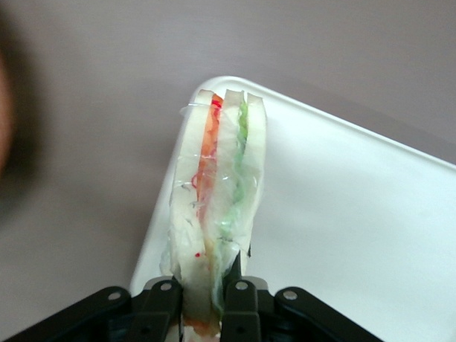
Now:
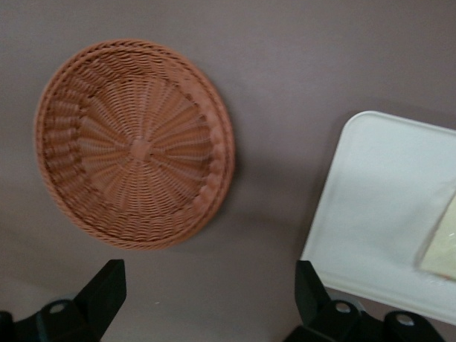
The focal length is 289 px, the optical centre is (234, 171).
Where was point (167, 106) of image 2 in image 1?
out of view
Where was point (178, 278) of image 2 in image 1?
out of view
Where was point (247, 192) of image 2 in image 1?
[57, 182]
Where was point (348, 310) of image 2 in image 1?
on the gripper
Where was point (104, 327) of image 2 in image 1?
on the gripper
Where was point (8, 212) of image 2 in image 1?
out of view
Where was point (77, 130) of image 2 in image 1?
out of view
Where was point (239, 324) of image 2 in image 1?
out of view
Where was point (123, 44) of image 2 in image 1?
out of view
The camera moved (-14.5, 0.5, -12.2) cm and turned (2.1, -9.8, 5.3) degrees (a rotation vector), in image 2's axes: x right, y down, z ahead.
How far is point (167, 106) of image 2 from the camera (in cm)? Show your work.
Match in image 1: out of view, so can't triangulate
Depth ≈ 41.9 cm
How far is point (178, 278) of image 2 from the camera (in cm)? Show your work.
Match in image 1: out of view, so can't triangulate
Depth ≈ 48.6 cm
